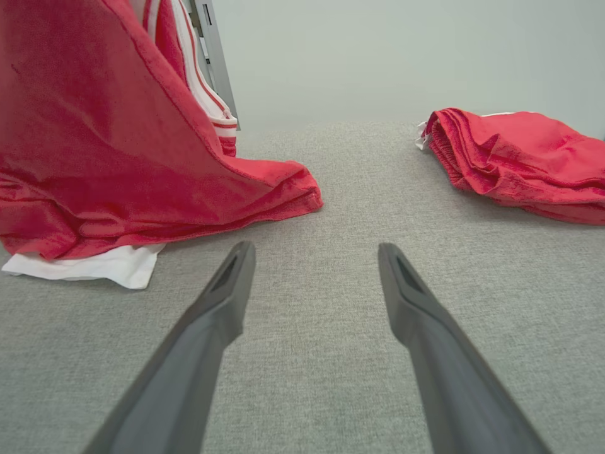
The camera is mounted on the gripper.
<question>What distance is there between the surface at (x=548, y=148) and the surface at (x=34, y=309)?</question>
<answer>423mm</answer>
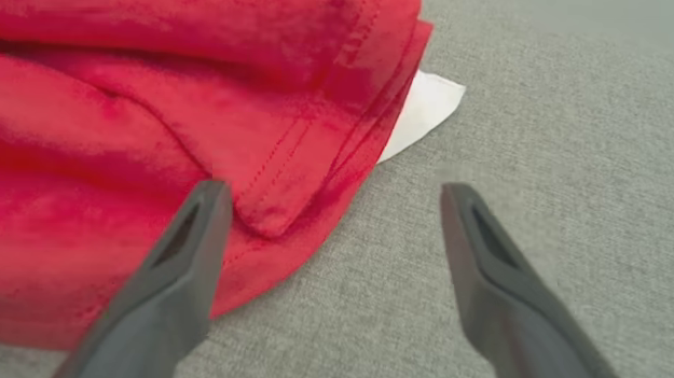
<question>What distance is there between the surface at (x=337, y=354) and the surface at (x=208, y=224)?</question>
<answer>67mm</answer>
